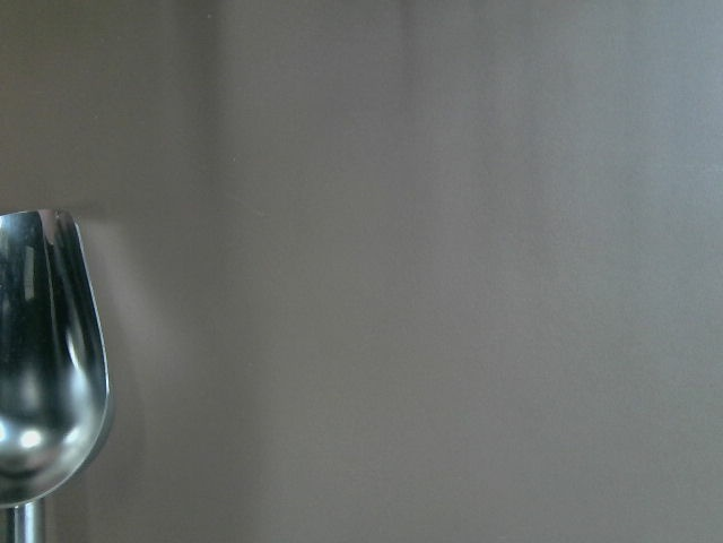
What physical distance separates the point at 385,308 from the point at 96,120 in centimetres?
18.4

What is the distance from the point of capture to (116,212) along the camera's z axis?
0.917ft

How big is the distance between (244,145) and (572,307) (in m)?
0.197

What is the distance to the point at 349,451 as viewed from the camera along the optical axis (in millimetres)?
283

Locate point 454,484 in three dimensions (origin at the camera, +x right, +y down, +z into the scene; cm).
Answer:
(5.0, 11.7, 28.4)

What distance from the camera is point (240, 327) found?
28.1 cm

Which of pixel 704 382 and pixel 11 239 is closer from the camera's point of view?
pixel 11 239

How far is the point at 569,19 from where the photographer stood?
0.281 m

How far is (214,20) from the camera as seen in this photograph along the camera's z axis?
0.914ft

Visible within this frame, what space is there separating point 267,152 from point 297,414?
0.142m

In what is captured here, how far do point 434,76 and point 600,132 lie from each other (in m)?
0.095

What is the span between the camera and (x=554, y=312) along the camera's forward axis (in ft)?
0.932

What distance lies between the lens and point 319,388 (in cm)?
28.2

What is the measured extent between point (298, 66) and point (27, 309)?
0.610 feet

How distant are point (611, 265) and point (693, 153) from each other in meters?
0.075

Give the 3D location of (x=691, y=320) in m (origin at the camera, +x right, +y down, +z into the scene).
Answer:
(0.180, 0.028, 0.285)

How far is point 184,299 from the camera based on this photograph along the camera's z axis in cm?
28.1

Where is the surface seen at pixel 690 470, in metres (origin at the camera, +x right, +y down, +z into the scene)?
(0.181, 0.110, 0.287)

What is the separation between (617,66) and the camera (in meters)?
0.282
